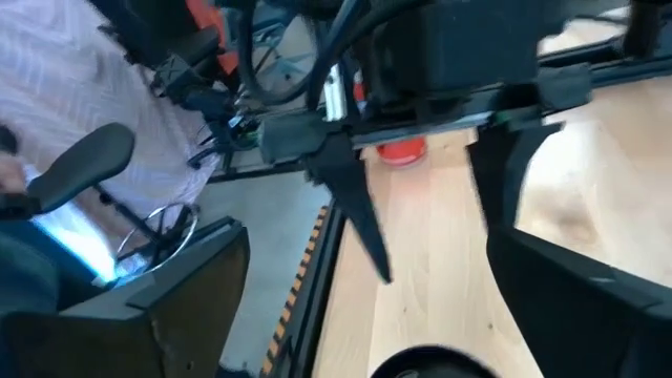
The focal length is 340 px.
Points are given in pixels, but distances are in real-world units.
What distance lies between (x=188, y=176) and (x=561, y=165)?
2.196 meters

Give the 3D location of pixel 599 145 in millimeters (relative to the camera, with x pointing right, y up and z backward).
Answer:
(274, 44, -349)

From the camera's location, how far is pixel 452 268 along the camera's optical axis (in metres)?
0.312

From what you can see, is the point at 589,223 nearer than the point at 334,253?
Yes

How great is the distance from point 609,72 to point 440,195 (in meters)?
0.251

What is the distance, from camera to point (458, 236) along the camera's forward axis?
33.3 cm

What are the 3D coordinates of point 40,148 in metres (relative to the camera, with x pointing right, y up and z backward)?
(-1.351, 0.180, -1.546)

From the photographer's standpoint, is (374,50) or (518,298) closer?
(518,298)

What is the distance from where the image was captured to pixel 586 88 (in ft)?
0.584

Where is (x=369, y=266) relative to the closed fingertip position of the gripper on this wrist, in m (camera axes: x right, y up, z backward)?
(0.024, -0.061, -0.237)

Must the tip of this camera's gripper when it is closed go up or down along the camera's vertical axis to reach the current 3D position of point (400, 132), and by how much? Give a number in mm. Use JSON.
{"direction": "up", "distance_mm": 48}

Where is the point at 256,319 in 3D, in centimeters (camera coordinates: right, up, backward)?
(-29.1, -49.1, -126.5)

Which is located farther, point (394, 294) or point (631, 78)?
point (631, 78)

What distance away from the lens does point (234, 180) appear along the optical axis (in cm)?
205.3

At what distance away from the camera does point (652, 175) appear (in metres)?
0.304

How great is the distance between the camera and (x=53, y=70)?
1.604 meters

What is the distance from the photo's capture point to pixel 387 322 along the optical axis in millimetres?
298

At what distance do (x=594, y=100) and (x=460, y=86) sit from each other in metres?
0.381

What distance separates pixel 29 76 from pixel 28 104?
132 mm

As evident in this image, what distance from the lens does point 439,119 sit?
182 mm

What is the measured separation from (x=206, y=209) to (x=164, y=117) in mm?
666

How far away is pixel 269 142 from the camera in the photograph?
15.6cm

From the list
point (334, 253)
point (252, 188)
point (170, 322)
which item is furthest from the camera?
point (252, 188)

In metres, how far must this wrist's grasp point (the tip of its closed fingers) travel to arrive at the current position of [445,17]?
0.084

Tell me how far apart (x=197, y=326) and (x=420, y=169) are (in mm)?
376

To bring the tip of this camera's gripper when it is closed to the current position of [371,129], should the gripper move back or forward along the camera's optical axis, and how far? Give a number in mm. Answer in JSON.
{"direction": "forward", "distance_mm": 71}

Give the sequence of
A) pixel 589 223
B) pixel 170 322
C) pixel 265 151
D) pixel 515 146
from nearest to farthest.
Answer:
pixel 170 322
pixel 265 151
pixel 515 146
pixel 589 223
